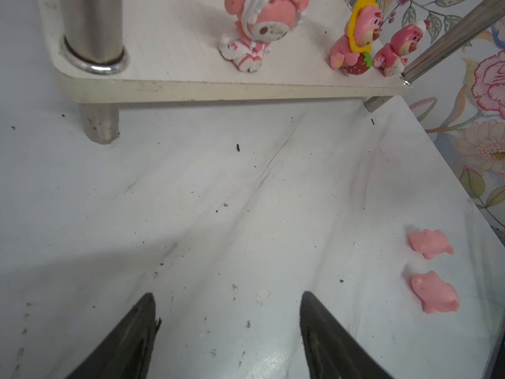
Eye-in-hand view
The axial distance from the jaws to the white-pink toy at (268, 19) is 10 cm.
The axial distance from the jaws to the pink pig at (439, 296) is 9 cm.
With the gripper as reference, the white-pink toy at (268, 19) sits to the right.
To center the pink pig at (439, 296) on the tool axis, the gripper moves 23 cm right and 12 cm down.
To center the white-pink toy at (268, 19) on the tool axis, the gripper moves 3 cm right and 11 cm up.
